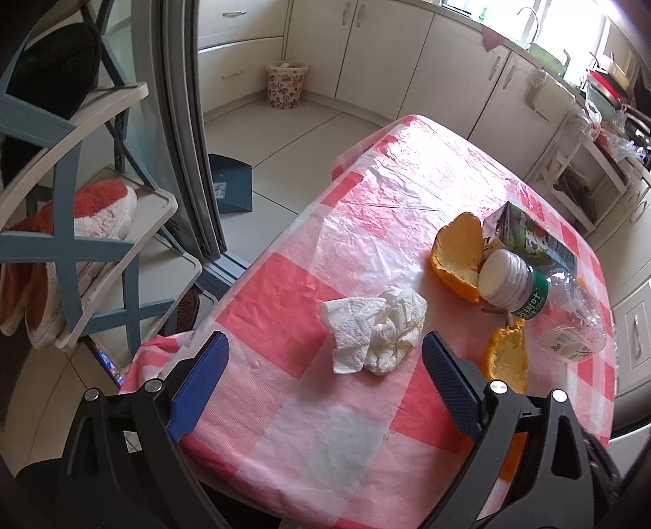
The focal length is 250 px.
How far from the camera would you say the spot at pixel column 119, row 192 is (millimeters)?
I'd say 226 millimeters.
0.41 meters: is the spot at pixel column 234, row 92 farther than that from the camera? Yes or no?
yes
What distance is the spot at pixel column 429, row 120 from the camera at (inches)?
13.4 inches, roughly.
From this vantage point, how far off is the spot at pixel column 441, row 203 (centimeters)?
I'd say 22.1 centimeters.
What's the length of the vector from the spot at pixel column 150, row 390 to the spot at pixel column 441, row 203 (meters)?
It's about 0.257 meters.
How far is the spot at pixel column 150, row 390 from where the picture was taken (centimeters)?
I'd say 6.0 centimeters.
